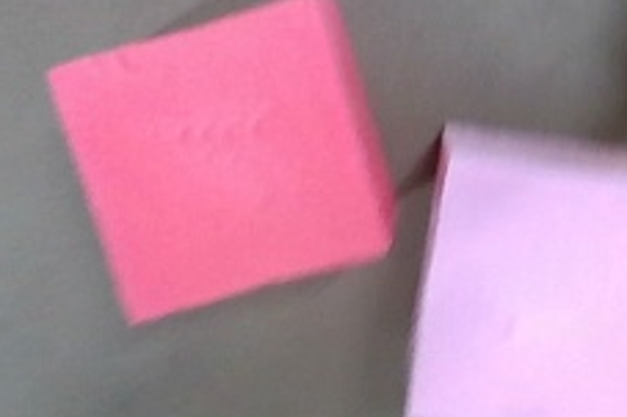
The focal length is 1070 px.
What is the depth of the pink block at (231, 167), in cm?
23.7
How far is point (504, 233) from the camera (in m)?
0.237
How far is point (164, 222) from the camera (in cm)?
23.8
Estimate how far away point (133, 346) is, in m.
0.301
